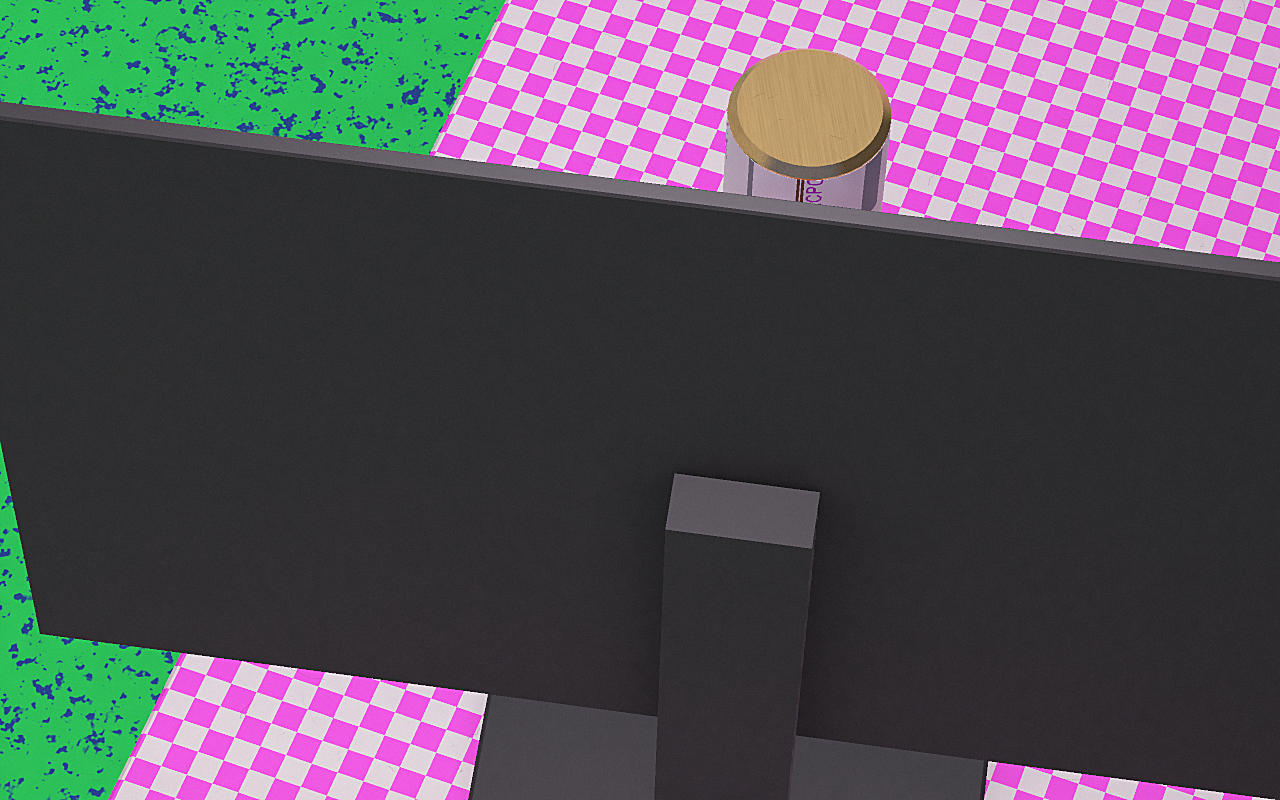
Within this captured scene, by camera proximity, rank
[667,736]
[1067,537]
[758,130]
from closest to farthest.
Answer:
[1067,537] < [667,736] < [758,130]

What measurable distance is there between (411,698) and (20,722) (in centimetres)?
110.2

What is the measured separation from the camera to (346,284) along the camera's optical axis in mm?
1493

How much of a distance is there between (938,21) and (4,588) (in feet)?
3.67

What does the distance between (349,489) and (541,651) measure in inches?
5.09

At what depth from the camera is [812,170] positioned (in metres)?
1.86

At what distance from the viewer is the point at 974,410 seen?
4.929 ft

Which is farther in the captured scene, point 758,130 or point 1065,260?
point 758,130

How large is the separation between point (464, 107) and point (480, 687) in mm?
385

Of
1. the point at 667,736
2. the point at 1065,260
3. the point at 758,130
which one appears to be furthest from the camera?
the point at 758,130

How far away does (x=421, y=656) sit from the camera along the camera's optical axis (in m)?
1.71

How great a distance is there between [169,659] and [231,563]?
4.110ft

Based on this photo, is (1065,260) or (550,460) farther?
(550,460)

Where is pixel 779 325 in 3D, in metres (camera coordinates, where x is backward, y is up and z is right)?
(-1.476, 0.026, 0.049)

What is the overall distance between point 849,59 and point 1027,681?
359mm

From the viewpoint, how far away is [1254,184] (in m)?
1.99

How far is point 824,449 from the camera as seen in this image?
1.54 meters

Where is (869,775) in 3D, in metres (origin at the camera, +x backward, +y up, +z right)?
(-1.800, -0.162, 0.099)

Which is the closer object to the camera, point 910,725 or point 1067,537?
point 1067,537

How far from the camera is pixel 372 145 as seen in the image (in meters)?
3.16

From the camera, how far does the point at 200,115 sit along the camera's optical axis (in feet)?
10.39

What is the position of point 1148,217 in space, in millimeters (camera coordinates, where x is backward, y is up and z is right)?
(-1979, 87, 242)

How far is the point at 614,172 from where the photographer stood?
1.99 metres
